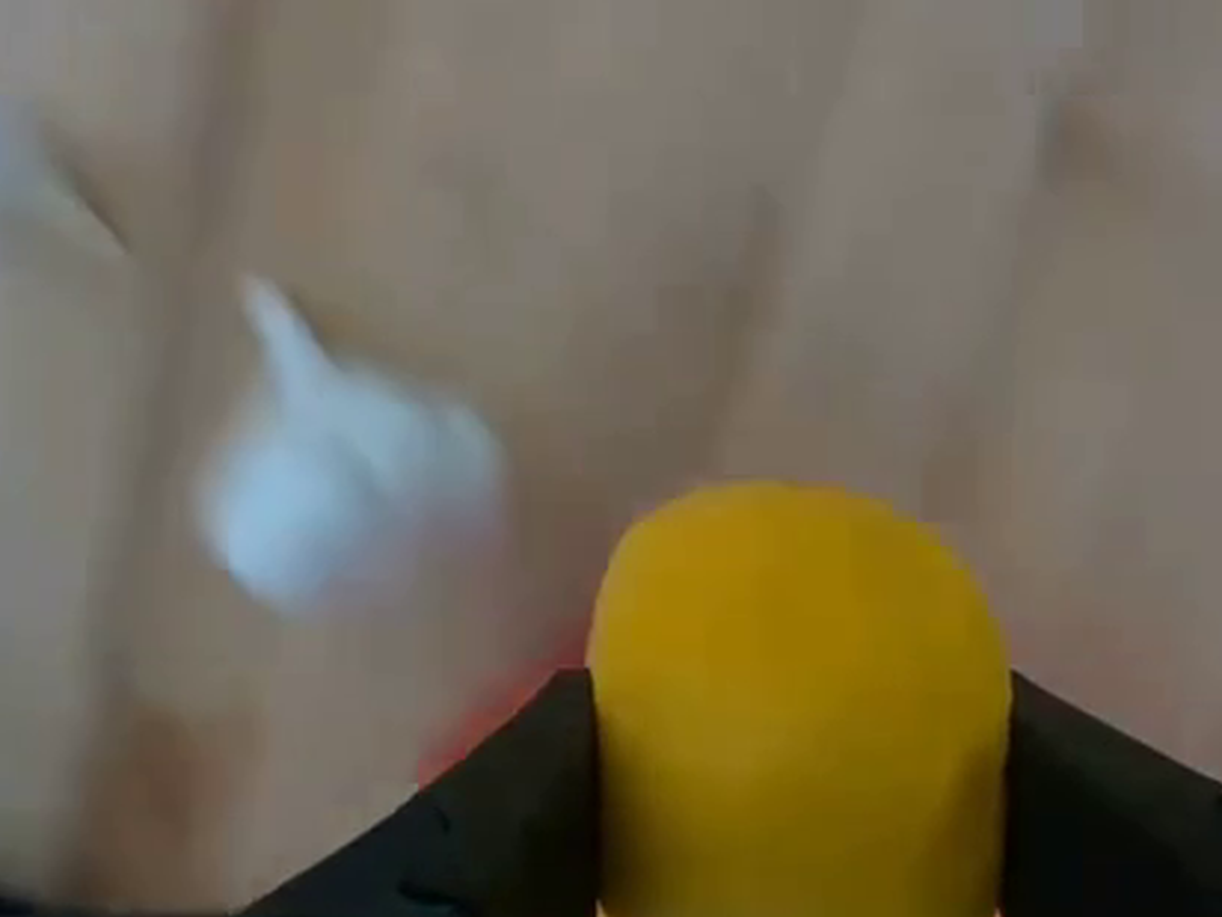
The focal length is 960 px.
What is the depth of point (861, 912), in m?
0.082
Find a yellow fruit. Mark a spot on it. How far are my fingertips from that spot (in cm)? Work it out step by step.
Where the fingertips would meet: at (799, 711), depth ≈ 11.0 cm
Yellow fruit: at (799, 651), depth ≈ 8.4 cm
Forward = object depth − fingertip depth = 8.4 − 11.0 = -2.6 cm
Right of the fingertips ≈ -0.2 cm
Down from the fingertips ≈ -1.0 cm
Distance = √(forward² + right² + down²) = √((-2.6)² + (-0.2)² + (-1.0)²) = 2.8 cm
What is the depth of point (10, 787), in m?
0.259
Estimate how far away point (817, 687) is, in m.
0.082
